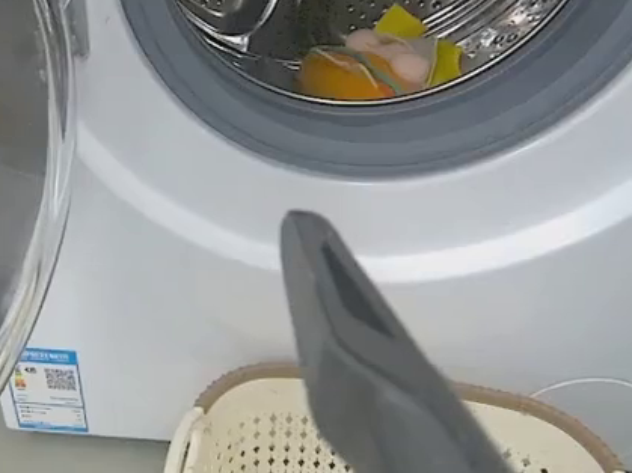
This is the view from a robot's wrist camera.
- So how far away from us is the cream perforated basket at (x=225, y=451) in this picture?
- The depth is 0.612 meters.
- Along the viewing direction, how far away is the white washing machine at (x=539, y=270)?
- Depth: 0.568 meters.
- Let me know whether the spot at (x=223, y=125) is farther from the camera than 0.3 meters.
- yes
